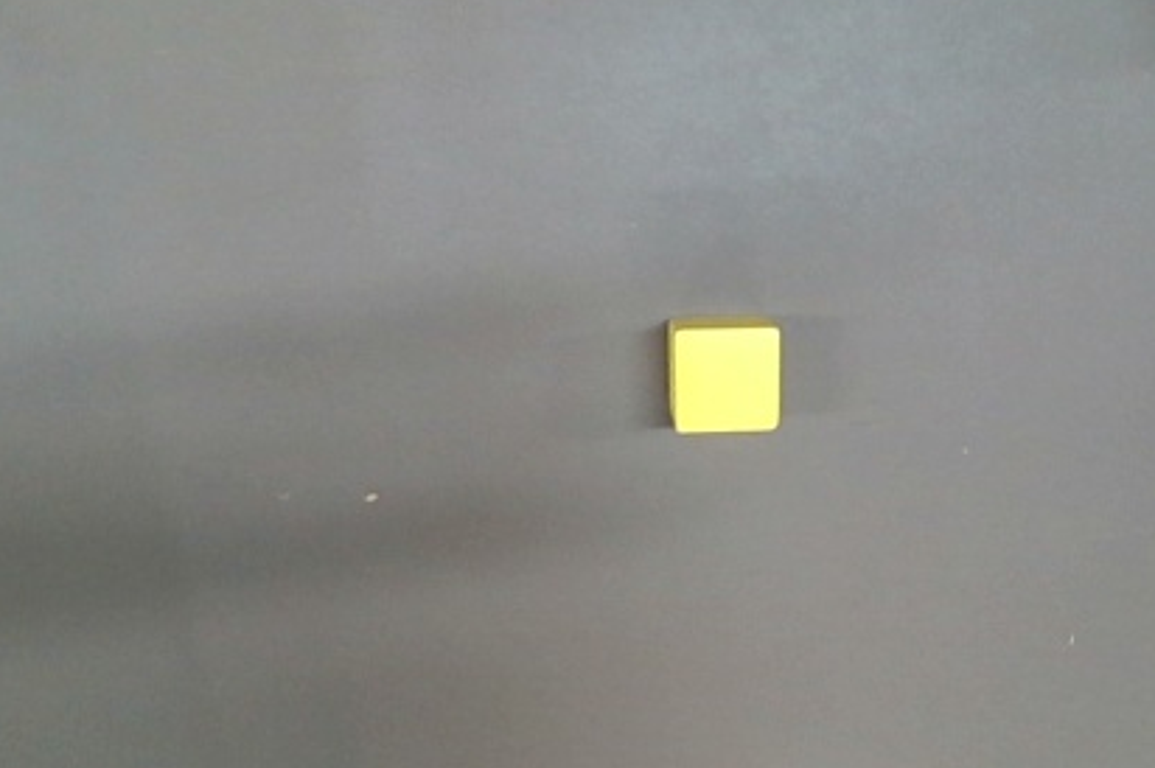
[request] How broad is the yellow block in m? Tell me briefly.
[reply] Around 0.051 m across.
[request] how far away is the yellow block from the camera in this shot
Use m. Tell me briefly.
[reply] 0.515 m or so.
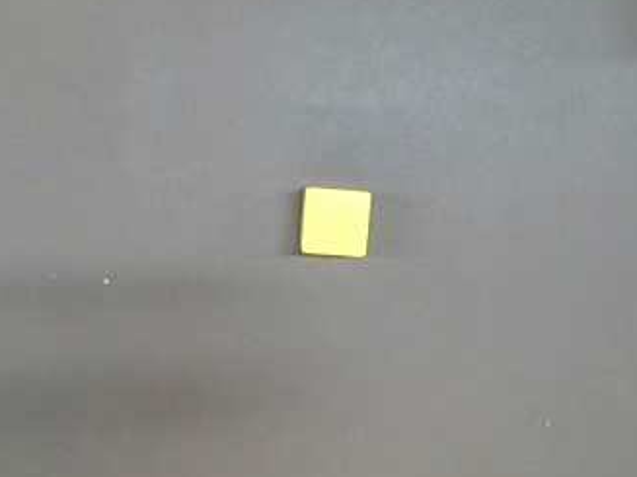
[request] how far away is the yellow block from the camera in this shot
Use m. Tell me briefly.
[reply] 0.574 m or so.
